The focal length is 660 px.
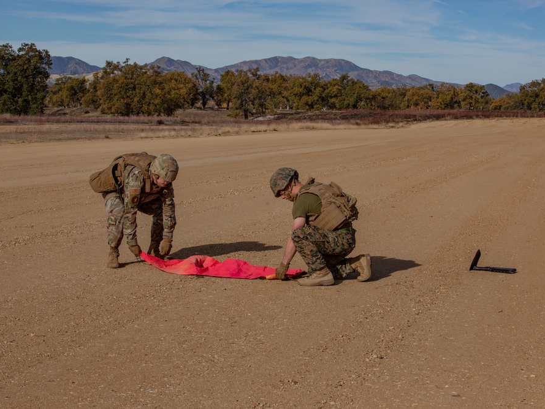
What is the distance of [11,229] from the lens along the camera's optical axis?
1055 centimetres

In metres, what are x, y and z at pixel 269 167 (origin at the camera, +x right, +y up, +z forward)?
(-0.09, 1.11, 19.88)

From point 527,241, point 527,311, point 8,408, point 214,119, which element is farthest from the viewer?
point 214,119

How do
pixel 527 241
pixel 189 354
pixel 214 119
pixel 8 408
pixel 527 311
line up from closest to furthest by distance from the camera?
pixel 8 408 < pixel 189 354 < pixel 527 311 < pixel 527 241 < pixel 214 119

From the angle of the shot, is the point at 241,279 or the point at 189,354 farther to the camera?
the point at 241,279

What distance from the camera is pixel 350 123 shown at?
58165 millimetres

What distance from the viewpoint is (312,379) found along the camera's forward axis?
4.74 m

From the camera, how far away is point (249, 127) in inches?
2027

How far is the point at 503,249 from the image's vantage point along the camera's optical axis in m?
9.04

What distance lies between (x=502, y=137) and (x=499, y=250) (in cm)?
2750

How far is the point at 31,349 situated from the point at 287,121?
199ft

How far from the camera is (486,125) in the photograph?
52.8 meters

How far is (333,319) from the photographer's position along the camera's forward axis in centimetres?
605

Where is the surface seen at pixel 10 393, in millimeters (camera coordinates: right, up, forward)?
(-1804, -1301, 4525)

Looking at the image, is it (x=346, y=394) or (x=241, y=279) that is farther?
(x=241, y=279)

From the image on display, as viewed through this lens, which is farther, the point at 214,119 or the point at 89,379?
the point at 214,119

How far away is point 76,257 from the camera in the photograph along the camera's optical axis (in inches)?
337

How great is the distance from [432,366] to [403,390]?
20.2 inches

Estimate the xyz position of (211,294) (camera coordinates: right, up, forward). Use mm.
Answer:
(-643, -939, 6881)

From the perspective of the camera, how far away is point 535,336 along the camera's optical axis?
222 inches

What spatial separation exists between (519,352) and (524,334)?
0.48 metres

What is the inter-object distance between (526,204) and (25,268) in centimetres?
930

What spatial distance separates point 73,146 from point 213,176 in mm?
15309
